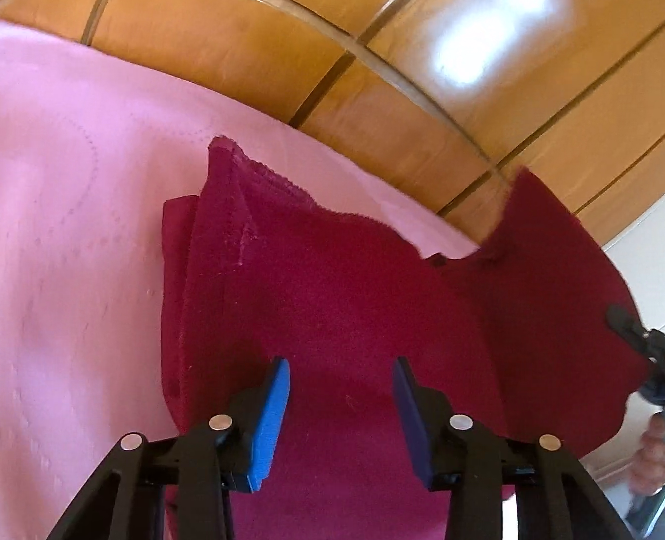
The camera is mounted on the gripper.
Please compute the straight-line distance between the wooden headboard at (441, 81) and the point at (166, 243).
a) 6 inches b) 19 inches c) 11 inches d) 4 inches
b)
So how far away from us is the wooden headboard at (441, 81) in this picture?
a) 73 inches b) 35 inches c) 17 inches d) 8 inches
c)
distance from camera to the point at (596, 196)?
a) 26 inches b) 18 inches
a)
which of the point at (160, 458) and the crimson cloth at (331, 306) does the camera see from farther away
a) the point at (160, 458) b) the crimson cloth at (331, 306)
b)
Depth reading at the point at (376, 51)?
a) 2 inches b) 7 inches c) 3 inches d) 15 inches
d)
